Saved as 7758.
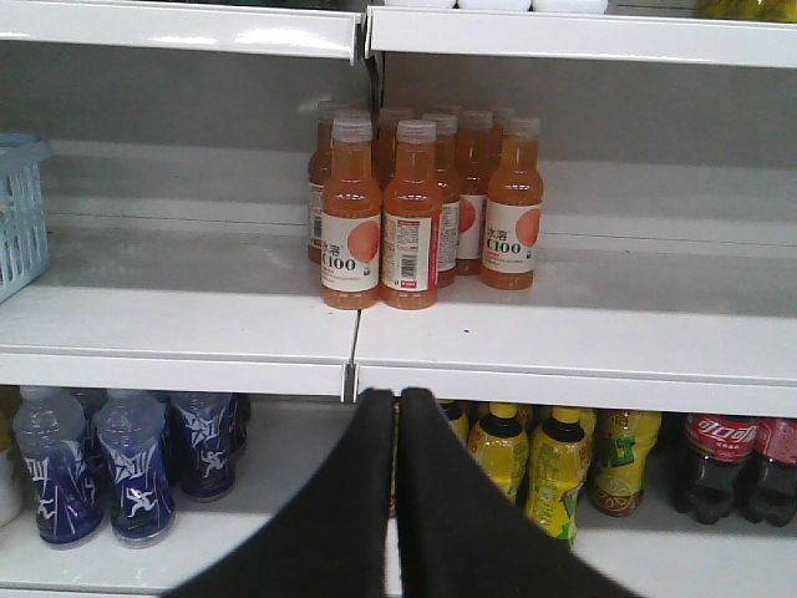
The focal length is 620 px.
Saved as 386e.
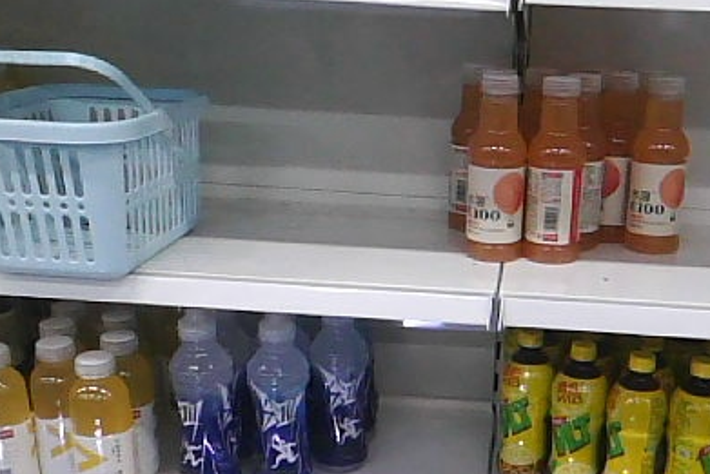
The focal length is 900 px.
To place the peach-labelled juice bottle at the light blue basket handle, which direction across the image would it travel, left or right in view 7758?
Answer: left
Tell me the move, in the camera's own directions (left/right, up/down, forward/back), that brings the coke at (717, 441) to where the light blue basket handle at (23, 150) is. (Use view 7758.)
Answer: left: 76.4 cm, up: 32.6 cm, back: 12.1 cm
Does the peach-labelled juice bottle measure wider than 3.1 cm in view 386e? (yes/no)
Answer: yes
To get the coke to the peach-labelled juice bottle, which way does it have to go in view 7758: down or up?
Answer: up
